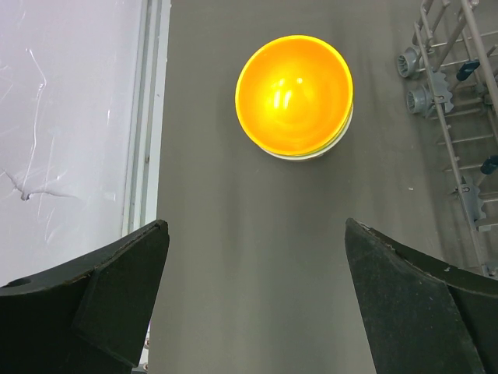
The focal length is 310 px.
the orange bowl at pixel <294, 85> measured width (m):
0.110
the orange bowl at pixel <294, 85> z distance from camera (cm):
31.1
